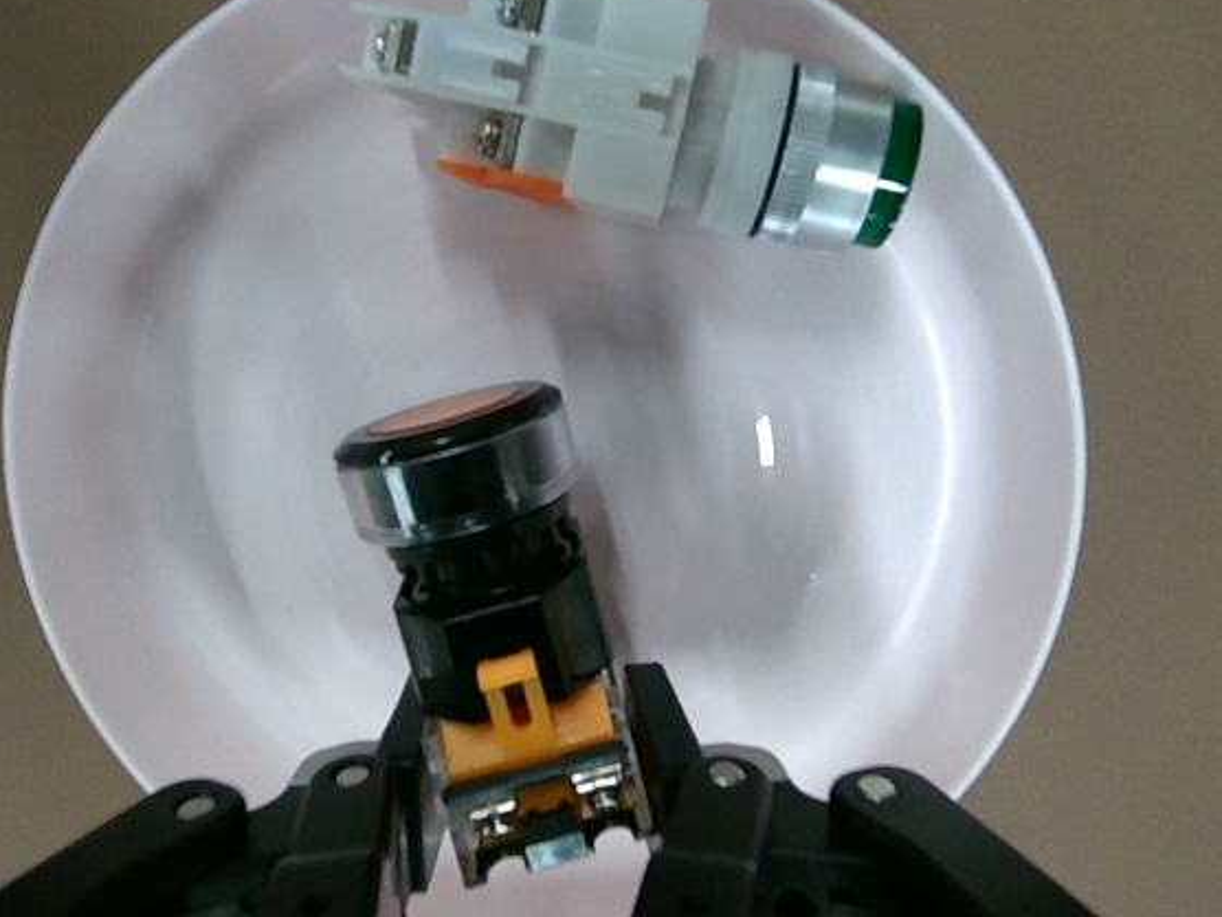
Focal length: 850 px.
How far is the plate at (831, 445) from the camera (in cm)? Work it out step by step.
True size ≈ 17.7 cm
Edges: (10, 362), (1072, 349)
Size in the image = √((1072 - 10)² + (362 - 349)²) = 1062 px
Depth = focal length · true size / size in the image = 850 · 17.7 / 1062 = 14.2 cm
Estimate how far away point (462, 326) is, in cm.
15.7
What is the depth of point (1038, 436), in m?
0.141
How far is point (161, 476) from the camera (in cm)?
16.4
